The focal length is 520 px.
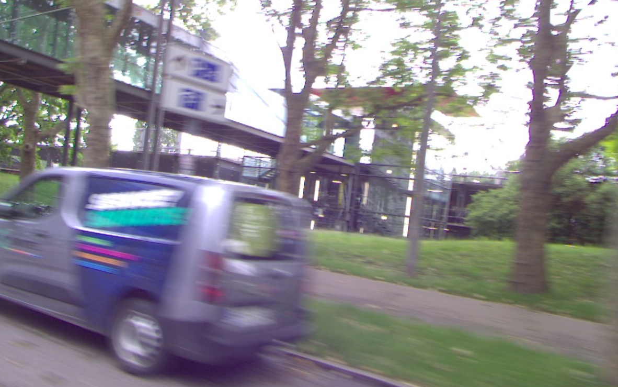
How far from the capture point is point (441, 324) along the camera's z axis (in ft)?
26.7

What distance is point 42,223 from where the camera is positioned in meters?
5.44

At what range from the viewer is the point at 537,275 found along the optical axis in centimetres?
1220

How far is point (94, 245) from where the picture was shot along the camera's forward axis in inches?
193

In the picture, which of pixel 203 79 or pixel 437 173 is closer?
pixel 203 79

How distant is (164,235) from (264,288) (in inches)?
39.4

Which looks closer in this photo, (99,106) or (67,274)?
(67,274)

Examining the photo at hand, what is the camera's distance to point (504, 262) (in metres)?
16.1

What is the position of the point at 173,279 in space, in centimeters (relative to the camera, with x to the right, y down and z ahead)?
(-116, 71, 437)

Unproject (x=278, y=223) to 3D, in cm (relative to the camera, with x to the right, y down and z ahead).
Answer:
(-29, 28, 502)

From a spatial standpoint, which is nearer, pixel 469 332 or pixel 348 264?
pixel 469 332

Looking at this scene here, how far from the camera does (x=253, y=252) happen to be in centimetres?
459

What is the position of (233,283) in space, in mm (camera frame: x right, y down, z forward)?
(-643, 735, 4341)

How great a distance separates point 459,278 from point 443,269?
82 cm

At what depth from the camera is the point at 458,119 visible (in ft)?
66.0

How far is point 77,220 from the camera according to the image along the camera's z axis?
205 inches

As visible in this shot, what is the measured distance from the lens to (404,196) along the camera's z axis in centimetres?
3422

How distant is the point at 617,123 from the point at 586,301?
157 inches

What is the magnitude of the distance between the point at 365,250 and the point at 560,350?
10.9 m

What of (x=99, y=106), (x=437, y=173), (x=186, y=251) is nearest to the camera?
(x=186, y=251)

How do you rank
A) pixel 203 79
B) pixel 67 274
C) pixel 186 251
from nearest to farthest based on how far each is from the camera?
pixel 186 251, pixel 67 274, pixel 203 79

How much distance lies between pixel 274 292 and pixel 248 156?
3501 centimetres

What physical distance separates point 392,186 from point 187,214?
29.3 metres
